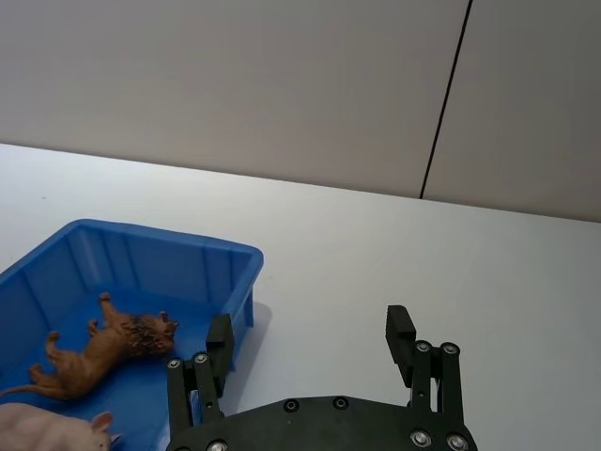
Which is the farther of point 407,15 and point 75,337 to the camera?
point 407,15

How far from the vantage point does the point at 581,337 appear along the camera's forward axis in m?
0.34

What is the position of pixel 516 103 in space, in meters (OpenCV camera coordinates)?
(0.265, -0.149, 0.447)

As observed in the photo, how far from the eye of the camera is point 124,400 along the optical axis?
0.880ft

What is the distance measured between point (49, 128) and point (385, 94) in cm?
53.0

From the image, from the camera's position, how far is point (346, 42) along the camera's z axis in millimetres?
451

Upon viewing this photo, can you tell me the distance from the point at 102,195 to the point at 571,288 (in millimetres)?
581

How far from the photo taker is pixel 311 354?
317mm

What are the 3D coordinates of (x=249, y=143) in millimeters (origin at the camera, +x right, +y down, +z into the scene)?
(-74, -123, 549)

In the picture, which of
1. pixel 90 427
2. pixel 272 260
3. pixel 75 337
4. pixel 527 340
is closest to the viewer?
pixel 90 427

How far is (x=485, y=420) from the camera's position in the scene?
0.904 ft

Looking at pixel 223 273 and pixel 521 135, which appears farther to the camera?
pixel 521 135

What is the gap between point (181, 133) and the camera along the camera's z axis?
559mm

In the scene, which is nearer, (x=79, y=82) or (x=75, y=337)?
(x=75, y=337)

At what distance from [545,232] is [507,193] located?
71 millimetres

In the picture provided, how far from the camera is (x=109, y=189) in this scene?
1.682ft

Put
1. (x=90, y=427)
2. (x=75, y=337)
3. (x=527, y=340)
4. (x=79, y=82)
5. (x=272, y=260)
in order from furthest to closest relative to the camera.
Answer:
(x=79, y=82), (x=272, y=260), (x=527, y=340), (x=75, y=337), (x=90, y=427)

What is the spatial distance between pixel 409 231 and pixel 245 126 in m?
0.27

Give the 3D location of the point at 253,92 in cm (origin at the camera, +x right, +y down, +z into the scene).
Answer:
(-6.3, -18.3, 50.6)

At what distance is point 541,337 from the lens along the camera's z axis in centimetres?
34.2

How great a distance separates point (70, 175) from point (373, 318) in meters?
0.47

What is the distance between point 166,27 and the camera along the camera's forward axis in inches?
18.81

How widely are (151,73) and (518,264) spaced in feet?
1.76
